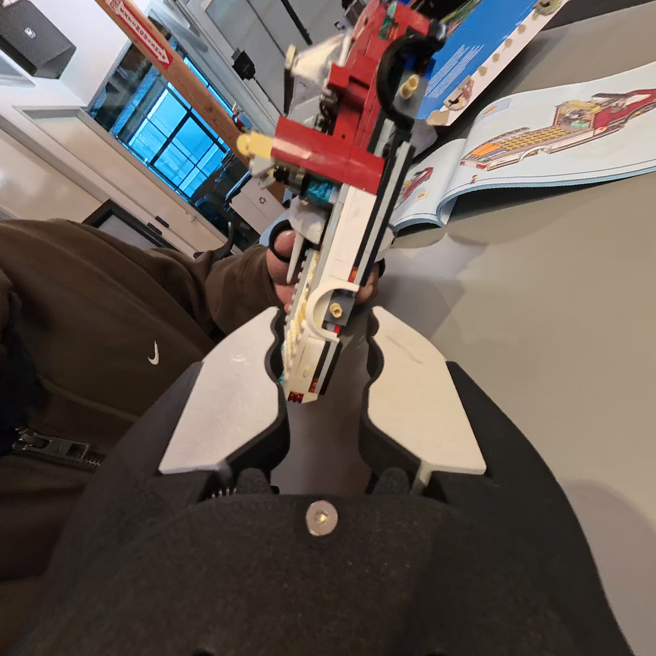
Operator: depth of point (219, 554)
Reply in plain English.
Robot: Point (219, 554) is at a depth of 4.5 cm.
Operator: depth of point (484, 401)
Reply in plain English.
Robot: Point (484, 401) is at a depth of 7.8 cm.
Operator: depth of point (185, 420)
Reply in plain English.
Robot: Point (185, 420) is at a depth of 7.3 cm.
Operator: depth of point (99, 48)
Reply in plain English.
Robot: Point (99, 48) is at a depth of 293.4 cm.
